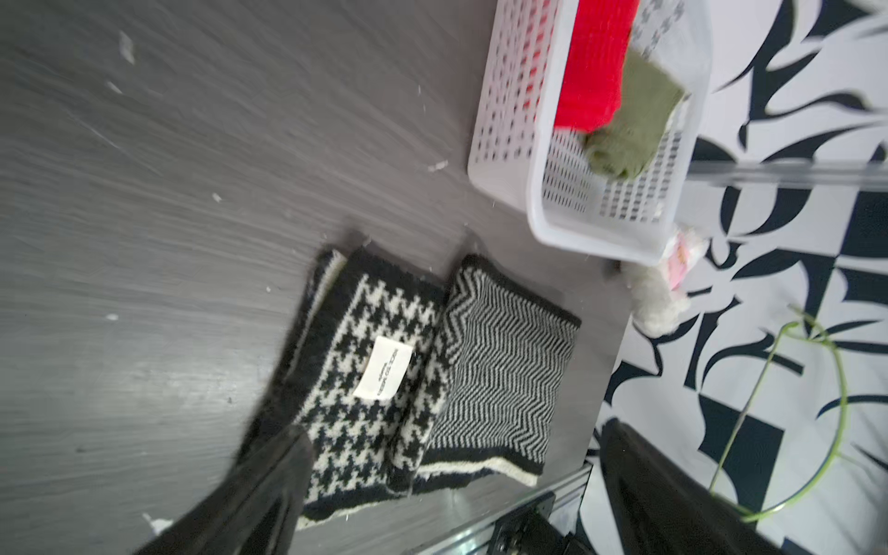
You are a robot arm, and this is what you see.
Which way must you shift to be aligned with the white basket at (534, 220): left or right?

Right.

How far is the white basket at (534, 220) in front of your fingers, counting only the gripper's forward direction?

5.1in.

